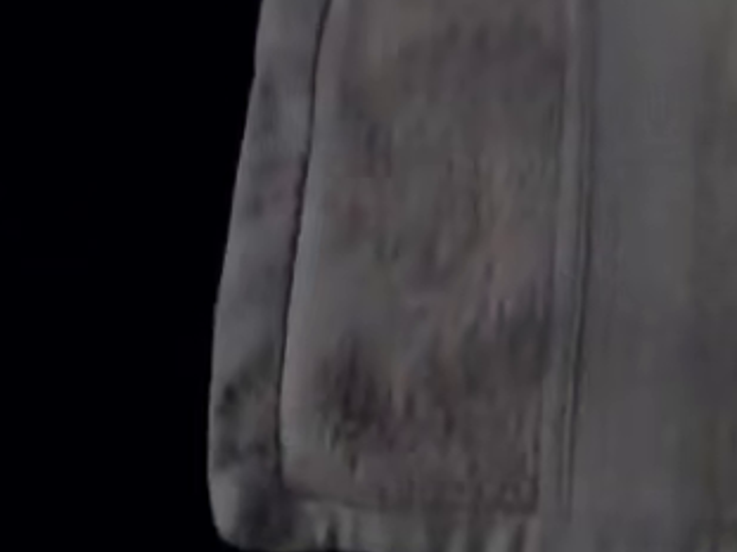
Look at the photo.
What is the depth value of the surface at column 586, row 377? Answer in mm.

246 mm from the camera.

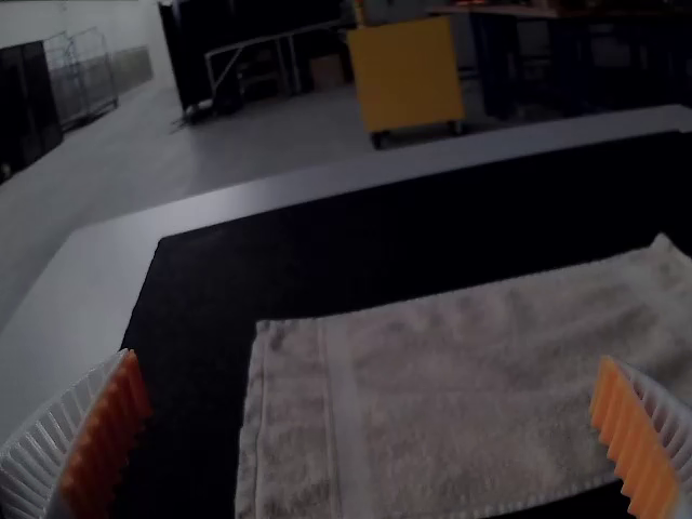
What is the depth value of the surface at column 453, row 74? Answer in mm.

3751 mm from the camera.

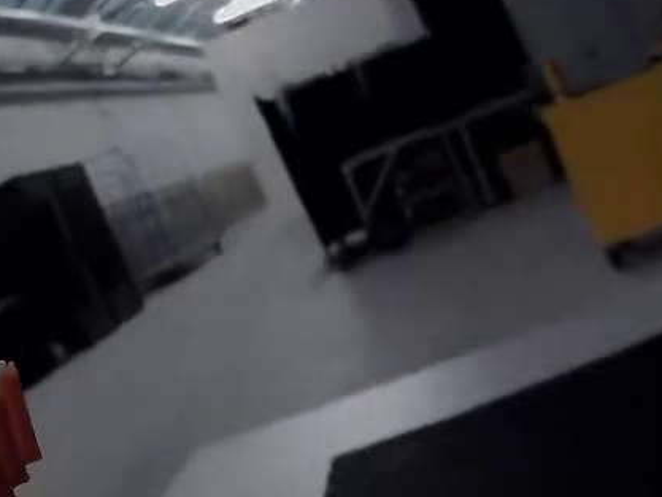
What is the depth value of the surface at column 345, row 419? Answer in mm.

1083 mm from the camera.

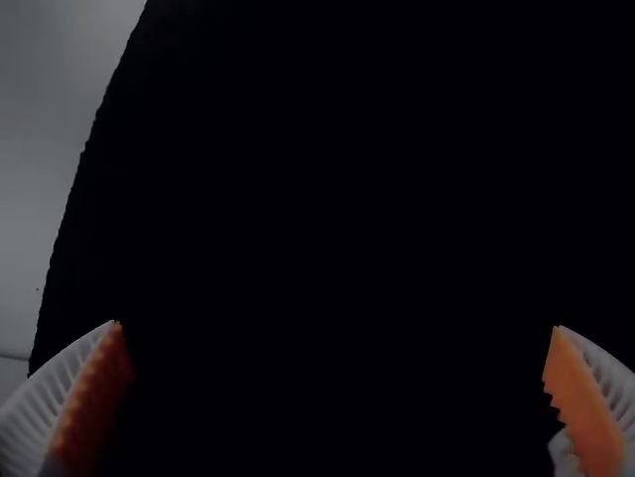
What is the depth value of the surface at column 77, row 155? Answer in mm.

300 mm from the camera.

